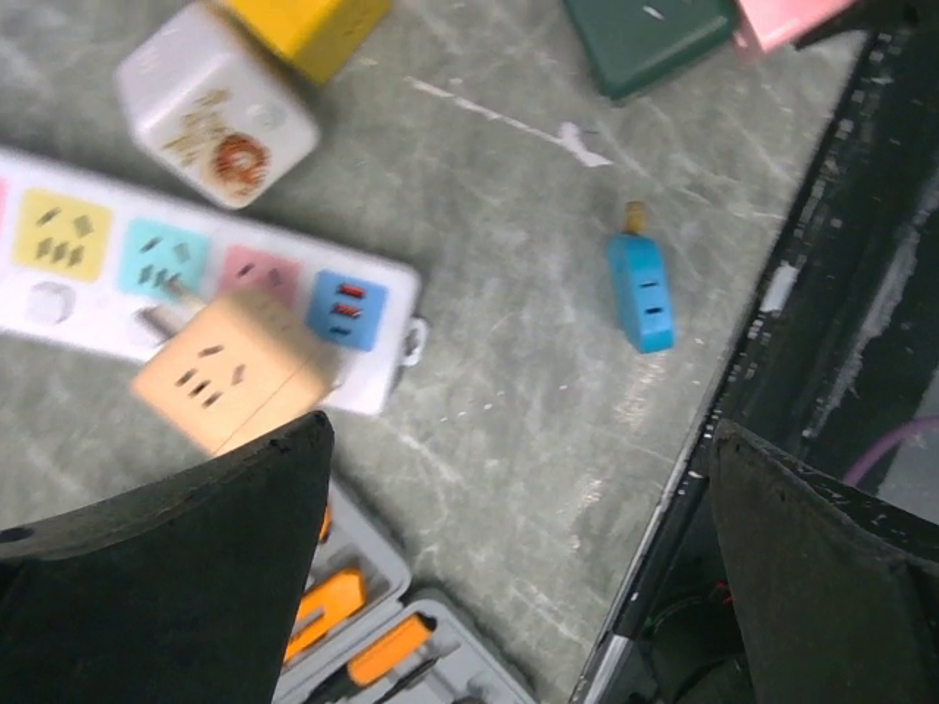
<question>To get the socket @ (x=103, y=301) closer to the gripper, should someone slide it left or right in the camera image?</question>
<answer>right</answer>
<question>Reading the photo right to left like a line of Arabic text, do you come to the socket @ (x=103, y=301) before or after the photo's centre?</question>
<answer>after</answer>
